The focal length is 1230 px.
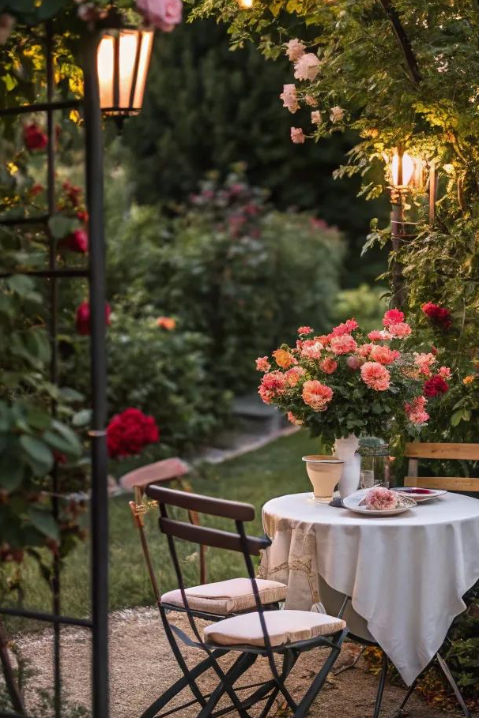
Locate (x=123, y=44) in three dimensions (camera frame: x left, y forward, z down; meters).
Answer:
(0.34, 3.64, -0.93)

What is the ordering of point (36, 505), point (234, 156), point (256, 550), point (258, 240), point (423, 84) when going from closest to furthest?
point (36, 505), point (256, 550), point (423, 84), point (258, 240), point (234, 156)

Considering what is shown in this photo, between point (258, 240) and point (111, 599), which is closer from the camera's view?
point (111, 599)

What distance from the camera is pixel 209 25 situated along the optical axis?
15.9 m

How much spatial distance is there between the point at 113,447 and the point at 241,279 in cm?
860

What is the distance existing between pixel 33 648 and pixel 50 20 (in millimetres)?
3503

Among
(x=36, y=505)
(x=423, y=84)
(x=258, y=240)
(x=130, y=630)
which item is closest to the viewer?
(x=36, y=505)

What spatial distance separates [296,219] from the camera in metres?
12.7

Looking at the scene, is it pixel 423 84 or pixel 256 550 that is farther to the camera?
pixel 423 84

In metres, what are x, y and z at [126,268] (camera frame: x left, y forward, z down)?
(1.00, 11.00, -0.80)

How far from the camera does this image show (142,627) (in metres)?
6.10

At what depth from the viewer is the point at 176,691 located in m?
4.53

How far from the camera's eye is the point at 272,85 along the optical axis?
1554 cm

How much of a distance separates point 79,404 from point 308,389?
1448 millimetres

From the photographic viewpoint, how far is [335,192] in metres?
16.1

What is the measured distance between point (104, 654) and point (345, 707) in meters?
2.19

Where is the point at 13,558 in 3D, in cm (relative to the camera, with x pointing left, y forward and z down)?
(54, 301, 48)

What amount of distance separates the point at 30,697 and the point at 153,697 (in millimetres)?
532

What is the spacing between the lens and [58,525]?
3066 mm

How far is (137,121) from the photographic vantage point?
16.5 m

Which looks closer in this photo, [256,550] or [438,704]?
[256,550]

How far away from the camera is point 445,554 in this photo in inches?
173

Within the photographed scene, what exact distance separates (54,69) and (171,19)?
784mm
